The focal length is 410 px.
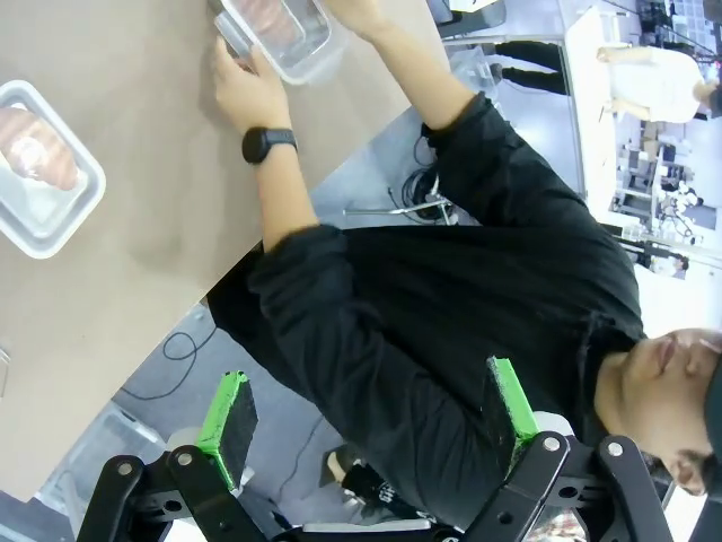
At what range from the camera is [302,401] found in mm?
1990

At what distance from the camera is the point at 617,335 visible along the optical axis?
0.43 m

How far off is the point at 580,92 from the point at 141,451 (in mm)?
2243

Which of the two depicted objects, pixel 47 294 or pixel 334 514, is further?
pixel 334 514

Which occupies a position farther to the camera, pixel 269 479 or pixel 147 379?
pixel 269 479

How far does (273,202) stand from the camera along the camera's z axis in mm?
476

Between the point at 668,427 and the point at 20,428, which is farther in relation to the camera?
the point at 20,428

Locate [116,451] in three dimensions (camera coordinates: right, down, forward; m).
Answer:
(-0.946, 0.657, 1.302)

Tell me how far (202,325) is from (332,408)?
1205 millimetres

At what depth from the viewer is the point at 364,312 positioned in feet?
1.63

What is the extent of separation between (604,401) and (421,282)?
0.914 ft

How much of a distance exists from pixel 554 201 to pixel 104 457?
1666 millimetres

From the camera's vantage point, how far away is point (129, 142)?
45.3 centimetres

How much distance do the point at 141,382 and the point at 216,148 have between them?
1203 millimetres

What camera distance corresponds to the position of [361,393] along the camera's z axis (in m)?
0.46

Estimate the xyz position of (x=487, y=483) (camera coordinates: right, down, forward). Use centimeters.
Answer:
(13.9, 22.2, 40.0)

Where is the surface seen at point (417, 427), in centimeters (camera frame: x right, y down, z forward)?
(6.2, 16.0, 43.0)

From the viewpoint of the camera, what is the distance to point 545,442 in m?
0.09

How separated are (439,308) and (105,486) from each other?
0.46 metres

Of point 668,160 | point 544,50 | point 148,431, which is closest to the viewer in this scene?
point 148,431

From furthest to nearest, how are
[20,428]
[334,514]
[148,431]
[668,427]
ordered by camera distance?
[334,514] > [148,431] > [20,428] > [668,427]

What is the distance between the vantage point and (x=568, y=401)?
40.9cm

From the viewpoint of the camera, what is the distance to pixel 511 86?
234.9cm
